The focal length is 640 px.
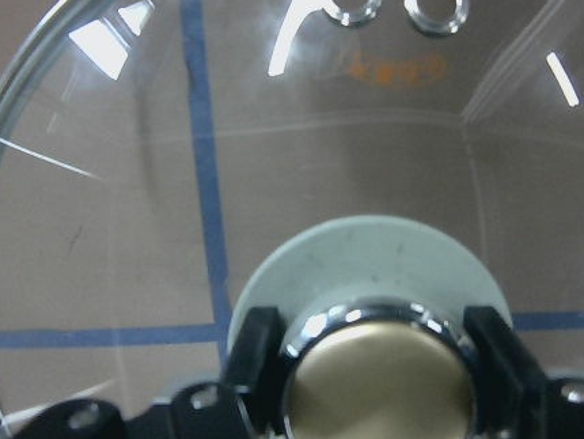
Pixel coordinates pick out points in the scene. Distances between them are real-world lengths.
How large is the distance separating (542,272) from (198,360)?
0.589 feet

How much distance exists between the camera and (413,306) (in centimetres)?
12.7

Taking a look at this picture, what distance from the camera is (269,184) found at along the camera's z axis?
0.31m

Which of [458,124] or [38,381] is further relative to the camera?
[38,381]

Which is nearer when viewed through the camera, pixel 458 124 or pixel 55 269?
pixel 458 124

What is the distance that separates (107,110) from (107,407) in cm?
21.8

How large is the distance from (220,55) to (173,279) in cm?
11.4

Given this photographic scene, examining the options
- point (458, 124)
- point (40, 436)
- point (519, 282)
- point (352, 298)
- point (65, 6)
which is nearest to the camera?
point (40, 436)

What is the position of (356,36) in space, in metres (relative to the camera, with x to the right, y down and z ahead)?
(0.028, -0.079, 0.269)

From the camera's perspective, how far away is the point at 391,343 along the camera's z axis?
0.405 feet

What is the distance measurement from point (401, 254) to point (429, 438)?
0.130 feet

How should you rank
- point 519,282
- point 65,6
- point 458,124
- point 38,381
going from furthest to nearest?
point 38,381 → point 519,282 → point 458,124 → point 65,6

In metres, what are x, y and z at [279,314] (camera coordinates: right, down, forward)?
(-0.003, 0.021, 0.145)

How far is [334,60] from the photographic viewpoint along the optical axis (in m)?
0.28

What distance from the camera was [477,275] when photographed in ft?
0.48

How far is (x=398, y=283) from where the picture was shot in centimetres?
14.2

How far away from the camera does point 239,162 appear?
1.000 ft

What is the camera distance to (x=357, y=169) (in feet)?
0.99

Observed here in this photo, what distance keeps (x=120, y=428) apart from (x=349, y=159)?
21.2 cm

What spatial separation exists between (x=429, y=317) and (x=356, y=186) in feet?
0.59

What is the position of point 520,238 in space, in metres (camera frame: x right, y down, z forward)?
(0.111, 0.009, 0.305)

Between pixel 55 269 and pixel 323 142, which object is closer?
pixel 323 142

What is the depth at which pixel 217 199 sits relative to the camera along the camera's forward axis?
0.31 m
